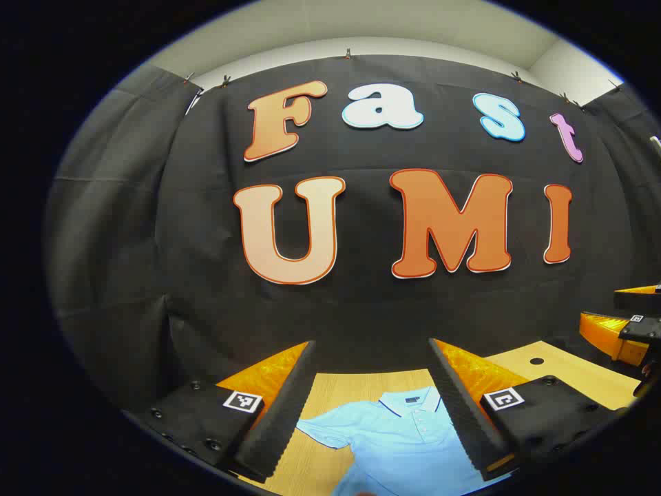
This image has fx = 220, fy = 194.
Estimate the camera's range to point (402, 271). (Unit: mm) Number only.
545
Estimate the camera's range to point (474, 190). (Unit: mm) Number only.
490
Estimate the camera's range to point (257, 231). (Unit: mm) Number only.
615
Estimate the camera's range to point (377, 417). (Unit: mm) Number only.
374
